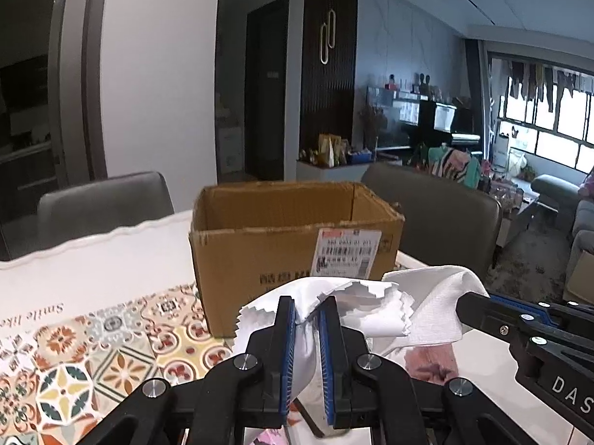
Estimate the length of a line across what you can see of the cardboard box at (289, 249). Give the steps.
Real size ≈ 23.0 cm
Edges: (194, 266), (401, 230)
Size in the image = sqrt((401 - 194)^2 + (266 - 230)^2) = 210 px
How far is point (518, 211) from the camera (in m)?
1.806
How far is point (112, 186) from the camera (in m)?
0.619
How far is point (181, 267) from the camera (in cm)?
48.7
